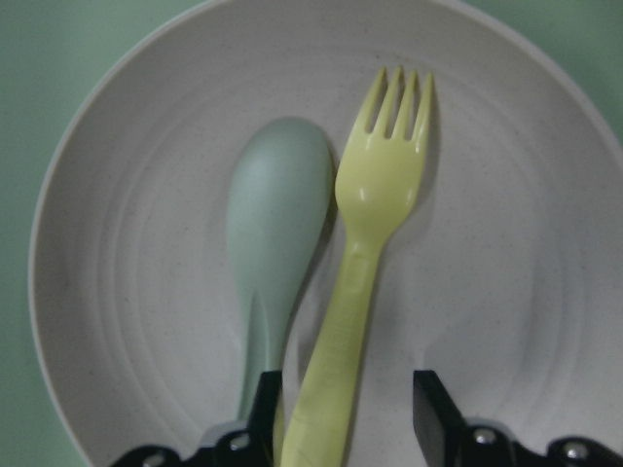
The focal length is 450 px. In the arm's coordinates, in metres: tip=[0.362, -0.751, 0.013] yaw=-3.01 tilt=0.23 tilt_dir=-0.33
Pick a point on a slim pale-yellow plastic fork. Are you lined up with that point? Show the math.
Slim pale-yellow plastic fork: at (382, 165)
Spot straight below the gripper: (346, 397)
Offset right in the image ≈ 0.016 m
Offset up in the image ≈ 0.080 m
Image right, in the arm's axes = (cos(yaw), sin(yaw)) = (cos(-3.01), sin(-3.01)) = (-0.991, -0.131)
Image up, in the arm's axes = (-sin(yaw), cos(yaw)) = (0.131, -0.991)
Move = offset right * image right + offset up * image up = 0.016 * (-0.991, -0.131) + 0.080 * (0.131, -0.991) = (-0.005, -0.081) m
New position = tip + move = (0.362, -0.751) + (-0.005, -0.081) = (0.357, -0.832) m
Length of the move = sqrt((-0.005)^2 + (-0.081)^2) = 0.081 m
Lined up (within 0.02 m)? 0.081 >= 0.02, so no
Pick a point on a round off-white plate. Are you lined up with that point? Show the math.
Round off-white plate: at (498, 296)
Spot straight below the gripper: (346, 397)
Offset right in the image ≈ 0.052 m
Offset up in the image ≈ 0.035 m
Image right, in the arm's axes = (cos(yaw), sin(yaw)) = (cos(-3.01), sin(-3.01)) = (-0.991, -0.131)
Image up, in the arm's axes = (-sin(yaw), cos(yaw)) = (0.131, -0.991)
Move = offset right * image right + offset up * image up = 0.052 * (-0.991, -0.131) + 0.035 * (0.131, -0.991) = (-0.047, -0.041) m
New position = tip + move = (0.362, -0.751) + (-0.047, -0.041) = (0.315, -0.792) m
Length of the move = sqrt((-0.047)^2 + (-0.041)^2) = 0.062 m
Lined up (within 0.02 m)? 0.062 >= 0.02, so no
